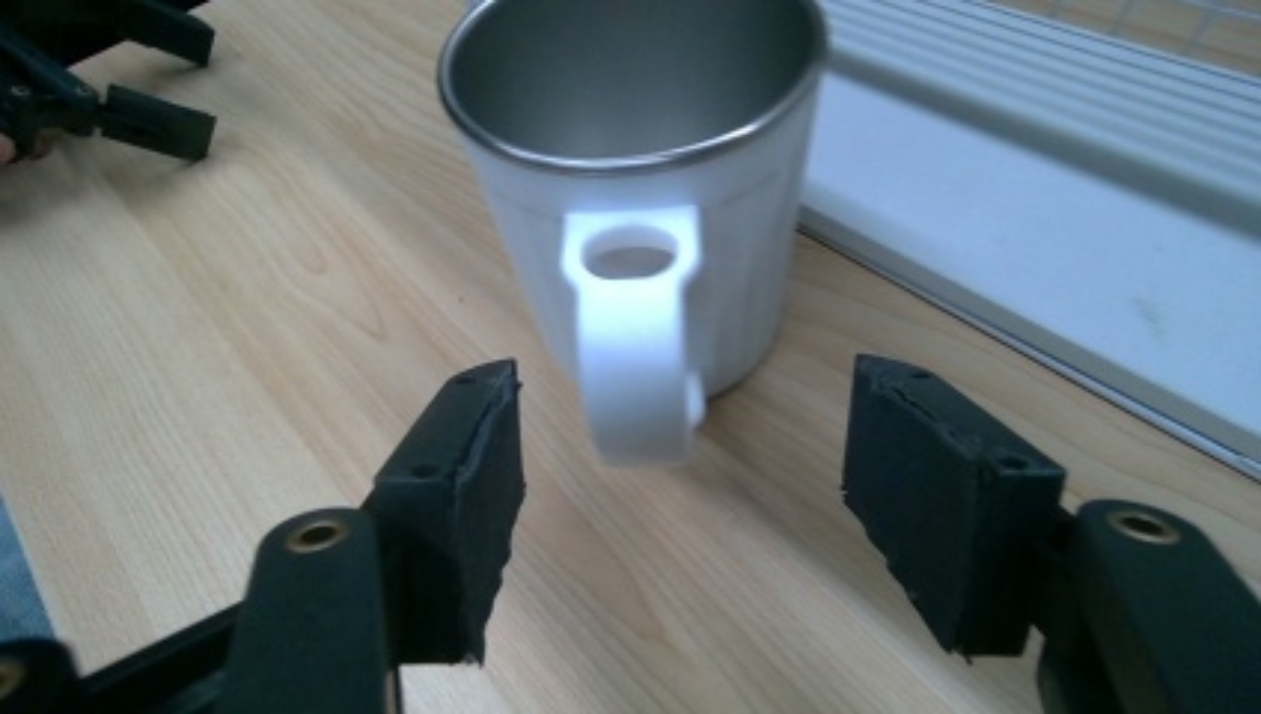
**Turn the image a quarter turn anticlockwise: which of the mug or the white handle is then nearer the left-hand edge?**
the mug

**If the items were listed from top to bottom as they appear in the image, would the white handle come after the mug?**
yes

